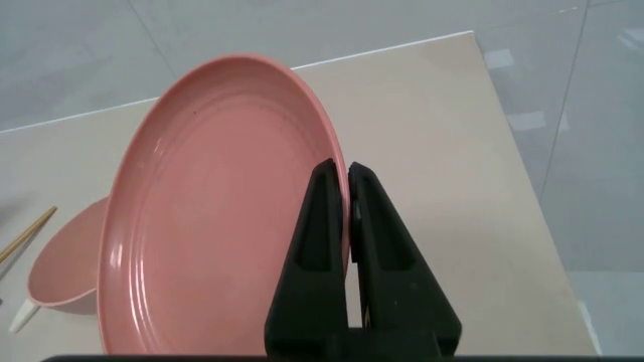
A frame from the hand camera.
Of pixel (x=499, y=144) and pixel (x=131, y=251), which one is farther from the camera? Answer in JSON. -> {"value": "pixel (x=499, y=144)"}
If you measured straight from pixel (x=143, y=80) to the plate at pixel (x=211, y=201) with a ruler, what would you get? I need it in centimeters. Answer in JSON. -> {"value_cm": 76.2}
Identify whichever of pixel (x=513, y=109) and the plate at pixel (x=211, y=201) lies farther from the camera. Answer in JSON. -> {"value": "pixel (x=513, y=109)"}
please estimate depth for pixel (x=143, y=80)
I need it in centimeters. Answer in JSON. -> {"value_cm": 78.5}
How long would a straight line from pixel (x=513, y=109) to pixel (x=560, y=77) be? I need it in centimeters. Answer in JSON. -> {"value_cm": 8.7}
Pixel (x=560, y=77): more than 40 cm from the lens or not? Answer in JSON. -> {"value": true}
